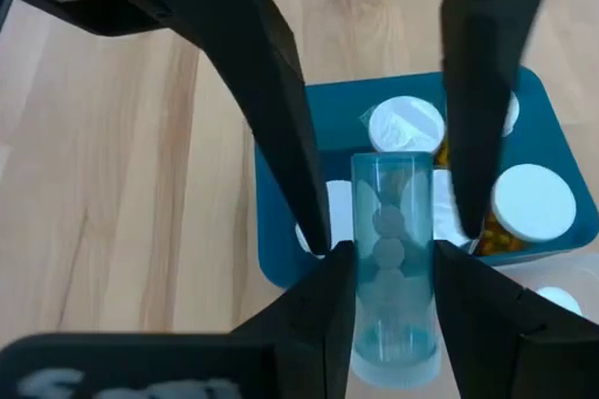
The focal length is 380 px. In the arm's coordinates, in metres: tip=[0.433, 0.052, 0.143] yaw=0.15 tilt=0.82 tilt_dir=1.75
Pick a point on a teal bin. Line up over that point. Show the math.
Teal bin: pixel (281, 241)
Where the gripper would land: (391, 253)
Gap right in the image ≈ -0.053 m
Gap up in the image ≈ 0.033 m
Image right, in the arm's axes = (cos(yaw), sin(yaw)) = (cos(0.15), sin(0.15)) = (0.989, 0.149)
Image up, in the arm's axes = (-sin(yaw), cos(yaw)) = (-0.149, 0.989)
Move = gap right × image right + gap up × image up = -0.053 × (0.989, 0.149) + 0.033 × (-0.149, 0.989) = (-0.057, 0.025) m
New position = tip + move = (0.433, 0.052) + (-0.057, 0.025) = (0.376, 0.077) m
Distance to move = √((-0.057)² + 0.025²) = 0.062 m
Lined up to begin with (within 0.02 m)? 0.062 ≥ 0.02, so no
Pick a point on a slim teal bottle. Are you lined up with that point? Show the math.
Slim teal bottle: pixel (390, 269)
Where the gripper would land: (391, 253)
Gap right in the image ≈ -0.001 m
Gap up in the image ≈ -0.008 m
Image right, in the arm's axes = (cos(yaw), sin(yaw)) = (cos(0.15), sin(0.15)) = (0.989, 0.149)
Image up, in the arm's axes = (-sin(yaw), cos(yaw)) = (-0.149, 0.989)
Move = gap right × image right + gap up × image up = -0.001 × (0.989, 0.149) + (-0.008) × (-0.149, 0.989) = (0.000, -0.008) m
New position = tip + move = (0.433, 0.052) + (0.000, -0.008) = (0.433, 0.044) m
Distance to move = √(0.000² + (-0.008)²) = 0.008 m
Lined up (within 0.02 m)? 0.008 < 0.02, so yes
